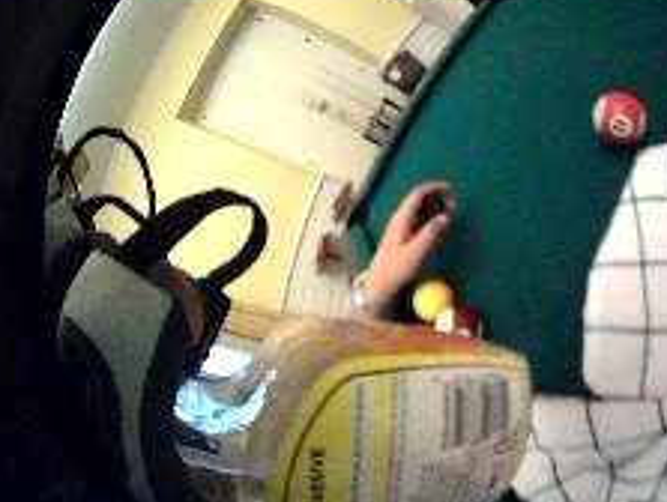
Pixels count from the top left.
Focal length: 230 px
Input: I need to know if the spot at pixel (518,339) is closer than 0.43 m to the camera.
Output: Yes
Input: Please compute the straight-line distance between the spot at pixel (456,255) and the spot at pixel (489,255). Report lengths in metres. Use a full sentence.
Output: The distance separating the spot at pixel (456,255) and the spot at pixel (489,255) is roughly 0.060 m.
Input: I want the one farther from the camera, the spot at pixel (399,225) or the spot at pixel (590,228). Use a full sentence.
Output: Measured from the camera, the farther of the spot at pixel (399,225) and the spot at pixel (590,228) is the spot at pixel (399,225).
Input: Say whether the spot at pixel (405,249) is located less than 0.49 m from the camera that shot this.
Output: Yes
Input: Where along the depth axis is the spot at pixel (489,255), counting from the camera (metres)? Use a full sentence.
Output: The image puts the spot at pixel (489,255) at a depth of 0.243 m.
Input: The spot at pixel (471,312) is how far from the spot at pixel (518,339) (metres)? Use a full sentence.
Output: The spot at pixel (518,339) and the spot at pixel (471,312) are 0.066 m apart.
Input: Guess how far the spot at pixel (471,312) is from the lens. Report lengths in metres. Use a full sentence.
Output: The camera depth at the spot at pixel (471,312) is 0.233 m.
